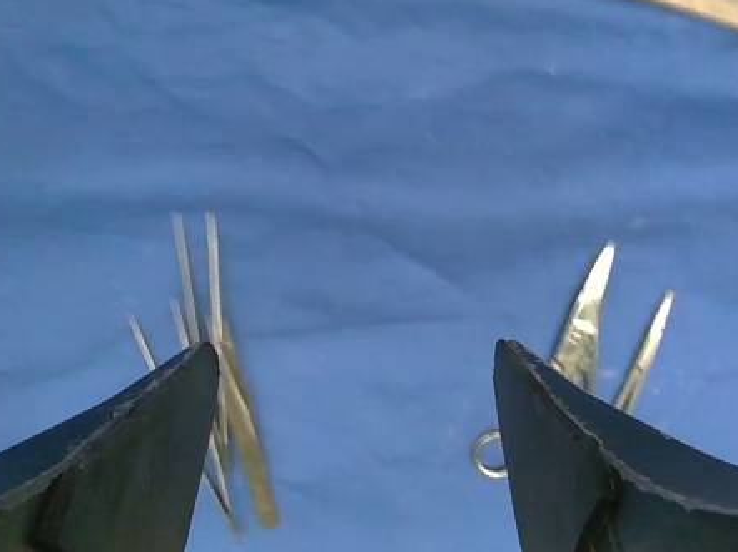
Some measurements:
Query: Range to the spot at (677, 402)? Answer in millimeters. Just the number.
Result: 345
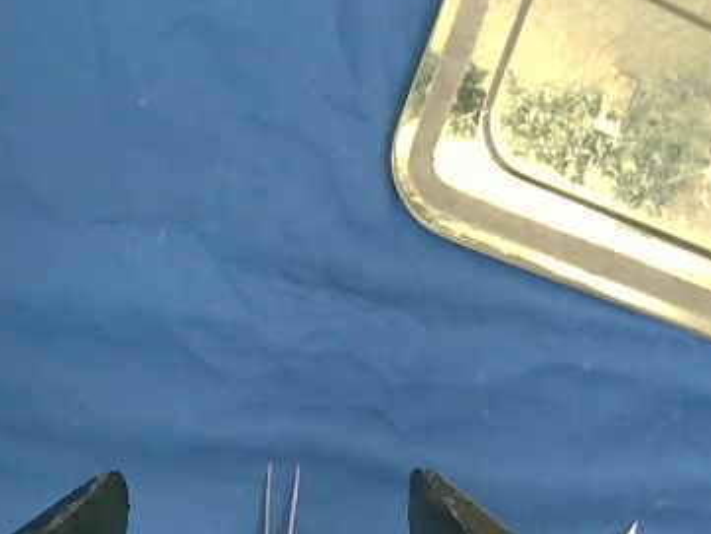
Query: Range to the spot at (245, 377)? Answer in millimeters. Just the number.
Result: 322
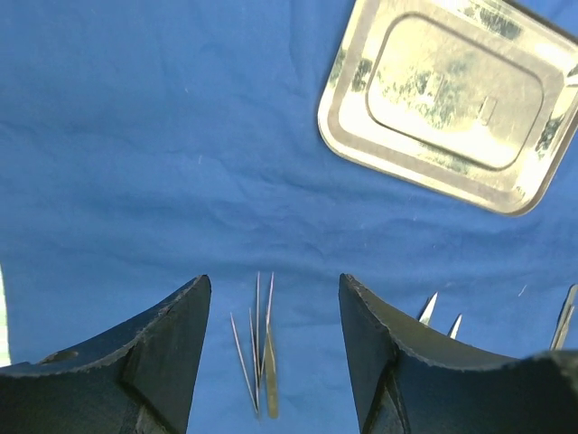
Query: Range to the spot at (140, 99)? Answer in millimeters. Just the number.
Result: 259
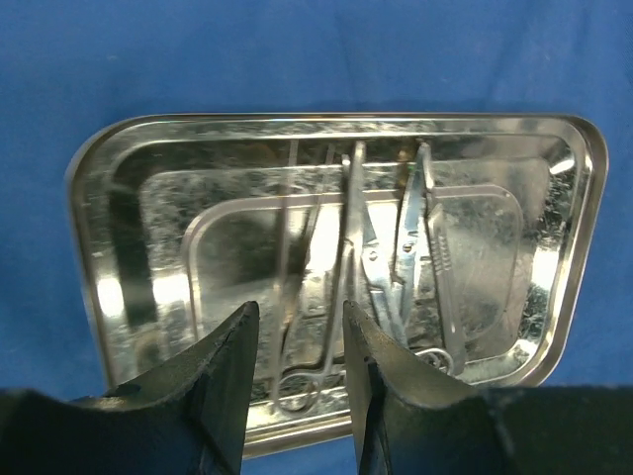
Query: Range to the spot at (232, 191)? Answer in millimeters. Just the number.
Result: 161
